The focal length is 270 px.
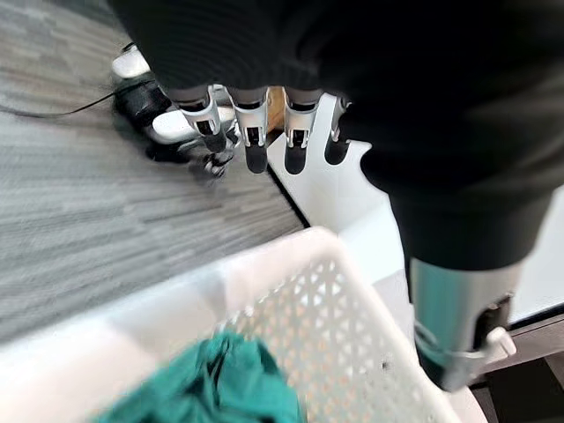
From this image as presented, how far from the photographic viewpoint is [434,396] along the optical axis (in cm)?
18.7

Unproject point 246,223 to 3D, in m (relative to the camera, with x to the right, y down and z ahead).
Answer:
(-0.164, -0.015, 1.101)

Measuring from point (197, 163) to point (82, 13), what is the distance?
68.4cm

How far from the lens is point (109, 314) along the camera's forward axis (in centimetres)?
10.6

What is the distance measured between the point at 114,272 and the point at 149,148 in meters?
0.461

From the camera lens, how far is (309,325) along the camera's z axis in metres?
0.230

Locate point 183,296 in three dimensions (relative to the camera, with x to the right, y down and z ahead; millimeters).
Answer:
(-48, 33, 129)

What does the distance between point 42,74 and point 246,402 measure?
1018 mm

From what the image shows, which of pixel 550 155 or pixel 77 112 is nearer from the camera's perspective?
pixel 550 155

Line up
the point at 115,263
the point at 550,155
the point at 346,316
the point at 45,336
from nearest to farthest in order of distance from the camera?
the point at 550,155 < the point at 45,336 < the point at 346,316 < the point at 115,263

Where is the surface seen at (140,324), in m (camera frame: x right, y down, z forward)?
(-0.059, 0.039, 0.111)

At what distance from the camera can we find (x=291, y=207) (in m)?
1.503

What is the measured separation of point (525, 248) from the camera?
0.192 ft

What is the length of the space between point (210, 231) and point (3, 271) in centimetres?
50.9

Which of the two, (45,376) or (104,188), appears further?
(104,188)

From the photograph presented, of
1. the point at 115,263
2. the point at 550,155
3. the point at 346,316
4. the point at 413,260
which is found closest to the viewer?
the point at 550,155

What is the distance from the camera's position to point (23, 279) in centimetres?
50.0

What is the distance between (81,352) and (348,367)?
184mm

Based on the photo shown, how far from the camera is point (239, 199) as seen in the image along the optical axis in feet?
3.777

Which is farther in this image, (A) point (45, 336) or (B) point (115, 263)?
(B) point (115, 263)

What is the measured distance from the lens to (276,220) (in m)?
1.296

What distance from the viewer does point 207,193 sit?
1.015 meters

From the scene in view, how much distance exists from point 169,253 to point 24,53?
0.684 meters
